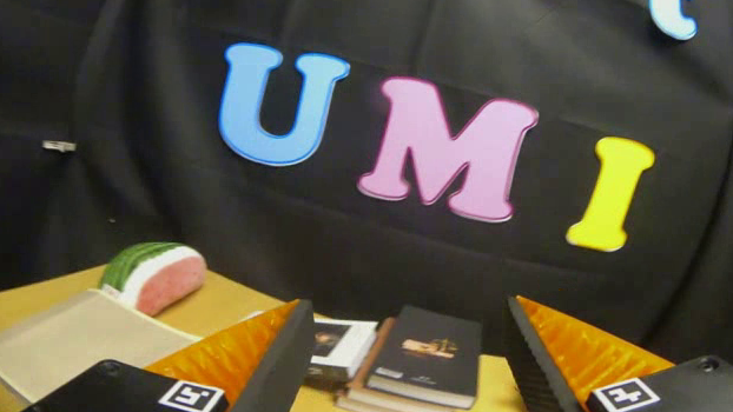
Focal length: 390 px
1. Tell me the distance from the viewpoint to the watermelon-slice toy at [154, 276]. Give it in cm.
66.8 centimeters
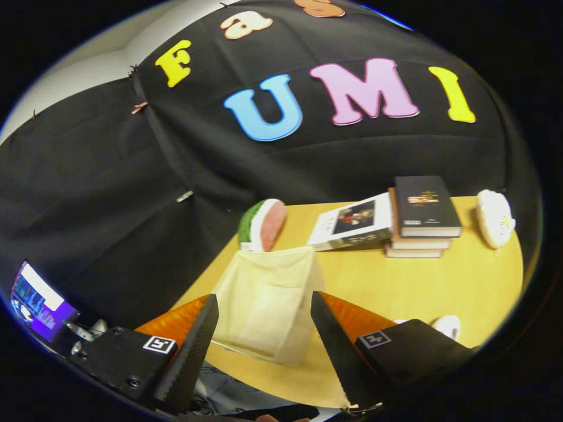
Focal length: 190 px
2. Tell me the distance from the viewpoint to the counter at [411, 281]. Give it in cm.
36.0 centimeters
